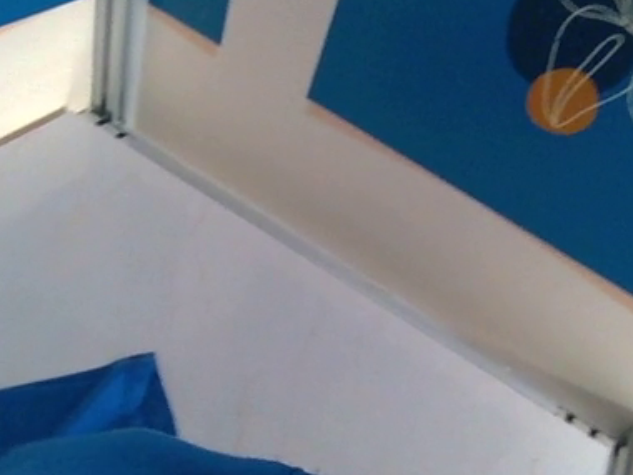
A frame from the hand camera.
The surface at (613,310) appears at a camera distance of 64 cm.
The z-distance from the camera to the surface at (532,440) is 62 cm.
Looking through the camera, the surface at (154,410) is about 54 cm away.
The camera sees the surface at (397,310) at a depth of 71 cm.
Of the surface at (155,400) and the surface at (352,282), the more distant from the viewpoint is the surface at (352,282).
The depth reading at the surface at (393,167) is 69 cm.
